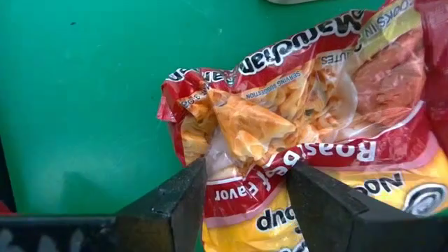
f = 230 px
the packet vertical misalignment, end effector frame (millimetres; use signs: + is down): -33
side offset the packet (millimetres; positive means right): +34
